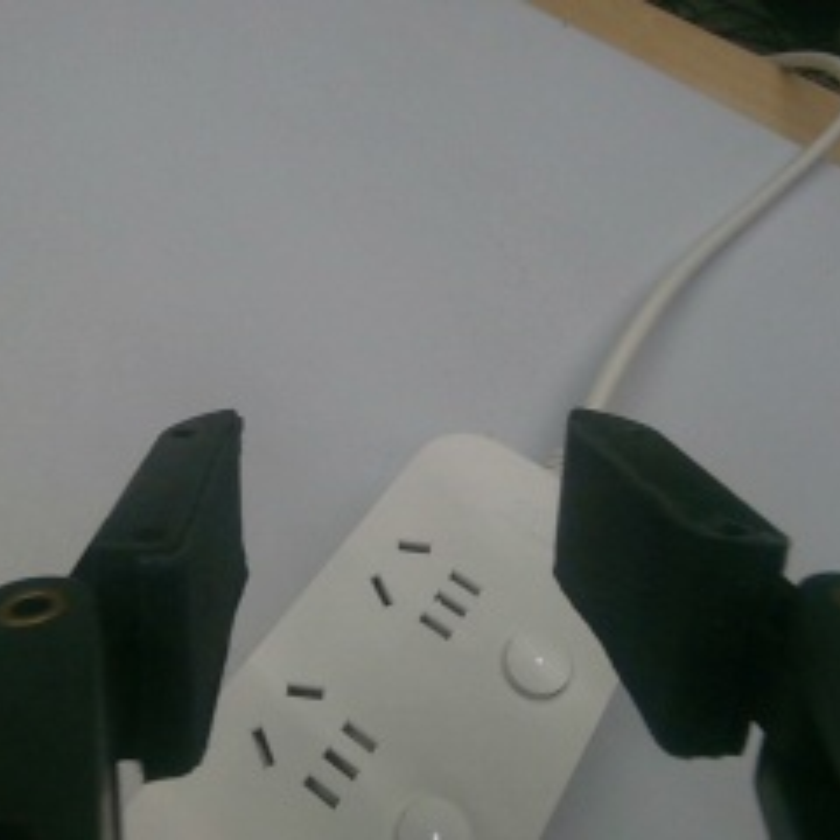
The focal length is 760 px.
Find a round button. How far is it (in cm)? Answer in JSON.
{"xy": [537, 663], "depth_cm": 16.3}
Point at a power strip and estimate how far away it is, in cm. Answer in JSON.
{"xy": [411, 705], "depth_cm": 15.9}
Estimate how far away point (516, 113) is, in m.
0.338
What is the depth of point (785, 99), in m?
0.361
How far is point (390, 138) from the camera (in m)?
0.321
